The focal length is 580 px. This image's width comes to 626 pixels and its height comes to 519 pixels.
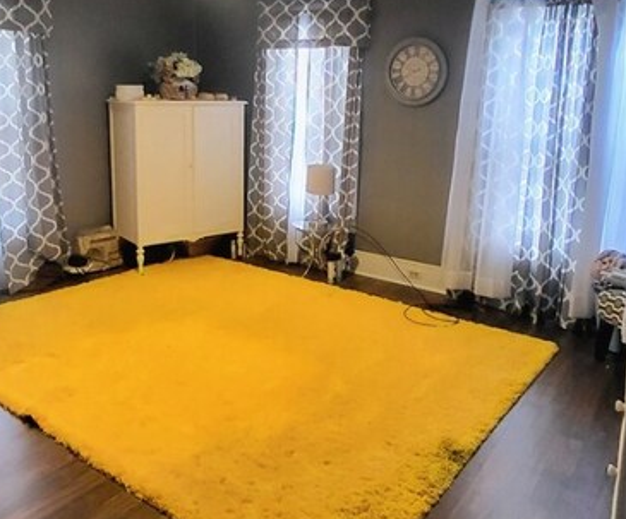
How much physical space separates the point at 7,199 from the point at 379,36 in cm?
298

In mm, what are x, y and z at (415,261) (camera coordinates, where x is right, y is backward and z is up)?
(787, -4607, -8)

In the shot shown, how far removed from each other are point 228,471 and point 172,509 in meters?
0.28

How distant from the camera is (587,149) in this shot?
3.67 metres

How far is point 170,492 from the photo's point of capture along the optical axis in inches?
83.0

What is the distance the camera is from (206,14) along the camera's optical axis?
5.24 m

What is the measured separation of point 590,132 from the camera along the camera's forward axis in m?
3.62

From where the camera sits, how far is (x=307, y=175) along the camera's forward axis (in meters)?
4.58

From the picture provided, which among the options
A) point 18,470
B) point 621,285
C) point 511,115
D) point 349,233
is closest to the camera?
point 18,470

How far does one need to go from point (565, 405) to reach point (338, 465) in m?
1.24

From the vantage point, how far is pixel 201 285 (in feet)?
14.4

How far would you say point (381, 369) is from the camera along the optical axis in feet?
10.3

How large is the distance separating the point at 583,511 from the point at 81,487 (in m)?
1.81

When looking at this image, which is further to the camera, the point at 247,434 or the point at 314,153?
the point at 314,153

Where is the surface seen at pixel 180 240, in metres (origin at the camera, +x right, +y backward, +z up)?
(-1.11, -4.83, 0.16)

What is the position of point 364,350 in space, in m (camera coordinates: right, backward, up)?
(0.28, -3.38, -0.51)

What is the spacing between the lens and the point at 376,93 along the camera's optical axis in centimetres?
451

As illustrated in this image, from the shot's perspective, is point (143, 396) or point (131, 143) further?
point (131, 143)

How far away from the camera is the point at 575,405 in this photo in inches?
114

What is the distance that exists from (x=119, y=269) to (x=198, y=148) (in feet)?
3.91

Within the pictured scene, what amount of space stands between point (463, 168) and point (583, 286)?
3.58ft

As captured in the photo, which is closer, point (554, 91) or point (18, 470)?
point (18, 470)

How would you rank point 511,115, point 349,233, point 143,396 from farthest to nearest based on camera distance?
1. point 349,233
2. point 511,115
3. point 143,396
